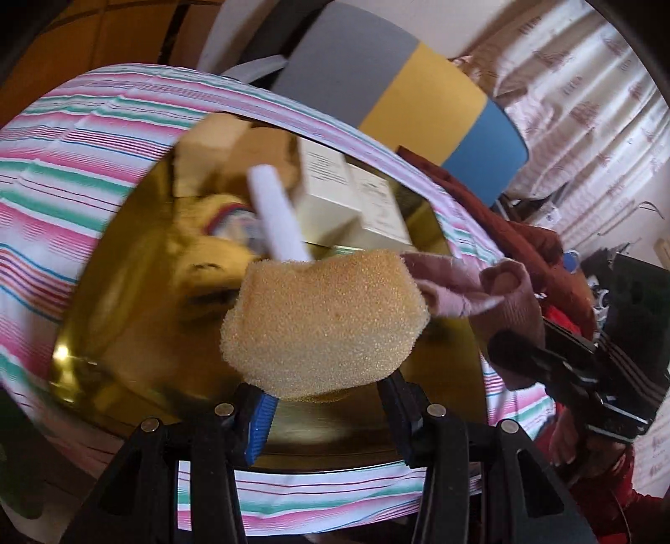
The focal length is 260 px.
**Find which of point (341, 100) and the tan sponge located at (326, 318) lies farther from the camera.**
Point (341, 100)

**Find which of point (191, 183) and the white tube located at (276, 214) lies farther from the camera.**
Point (191, 183)

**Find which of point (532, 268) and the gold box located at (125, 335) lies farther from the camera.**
Point (532, 268)

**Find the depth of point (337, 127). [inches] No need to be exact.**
Approximately 16 inches

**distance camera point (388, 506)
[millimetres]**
Approximately 149 millimetres

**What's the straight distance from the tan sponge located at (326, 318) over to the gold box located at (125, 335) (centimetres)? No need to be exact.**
Approximately 13 centimetres

